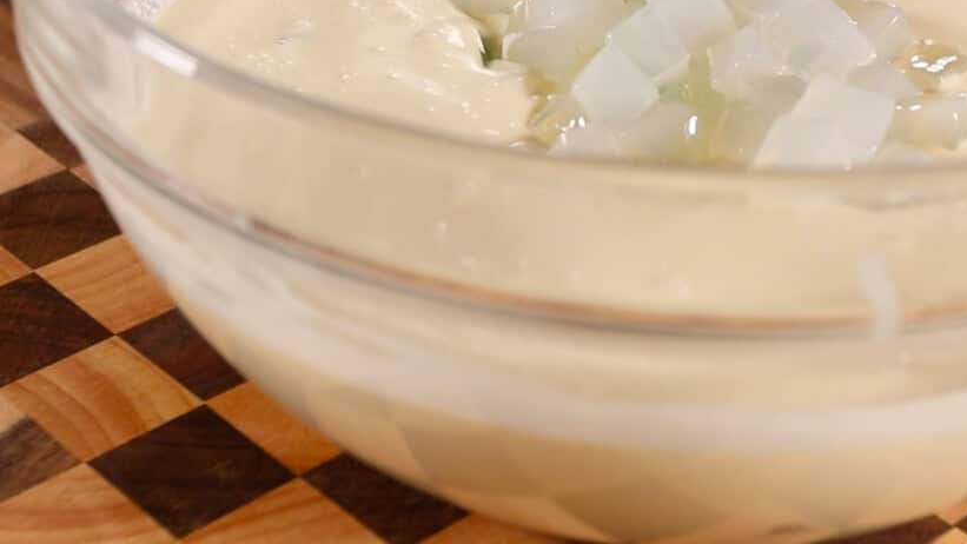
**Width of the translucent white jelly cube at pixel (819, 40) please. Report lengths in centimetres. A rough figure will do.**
~2 centimetres

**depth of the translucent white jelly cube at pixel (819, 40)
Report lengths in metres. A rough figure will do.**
~0.47 metres

